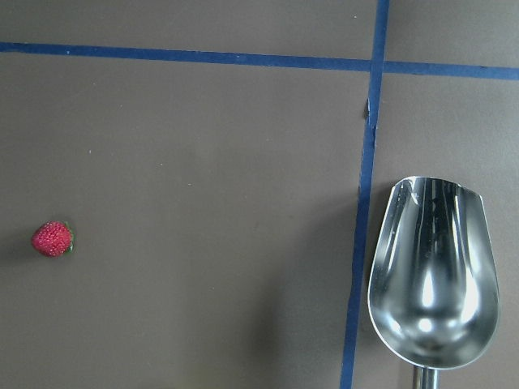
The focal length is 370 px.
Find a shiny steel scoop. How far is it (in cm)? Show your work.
Position in the image: (430, 284)
Edge pixels: (369, 282), (497, 282)
Size in the image = 497 - 369 = 128 px
True size ≈ 9.9 cm
Depth = focal length * true size / size in the image = 370 * 9.9 / 128 = 28.6 cm
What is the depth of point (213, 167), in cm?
34.4
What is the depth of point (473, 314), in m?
0.291
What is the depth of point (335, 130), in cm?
33.1
